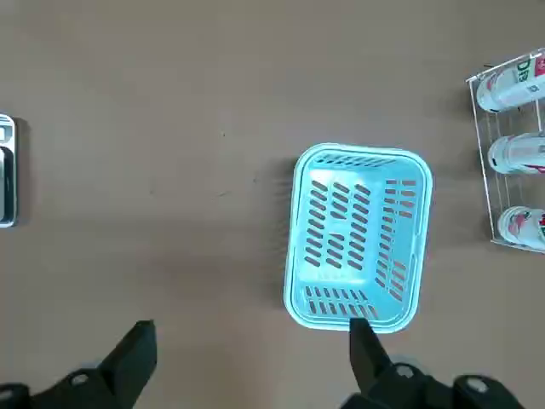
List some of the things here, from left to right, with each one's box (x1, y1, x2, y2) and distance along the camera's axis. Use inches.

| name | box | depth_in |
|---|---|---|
| light blue plastic basket | [284, 144, 433, 333] | 24.2 |
| white wire rack | [467, 49, 545, 253] | 24.6 |
| white bottle | [476, 56, 545, 112] | 19.6 |
| white bottle | [488, 132, 545, 174] | 20.0 |
| white bottle | [497, 206, 545, 251] | 21.6 |

